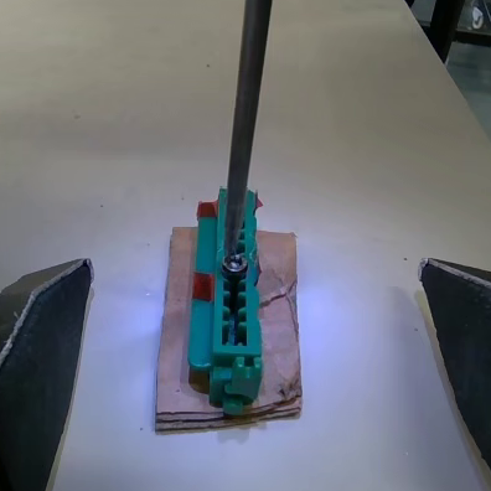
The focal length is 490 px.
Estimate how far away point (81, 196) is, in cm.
12.6
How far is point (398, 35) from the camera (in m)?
0.196
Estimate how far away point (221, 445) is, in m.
0.083
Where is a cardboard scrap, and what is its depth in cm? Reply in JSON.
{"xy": [185, 408], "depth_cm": 8.6}
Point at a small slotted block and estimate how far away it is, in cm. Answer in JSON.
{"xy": [226, 349], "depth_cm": 8.2}
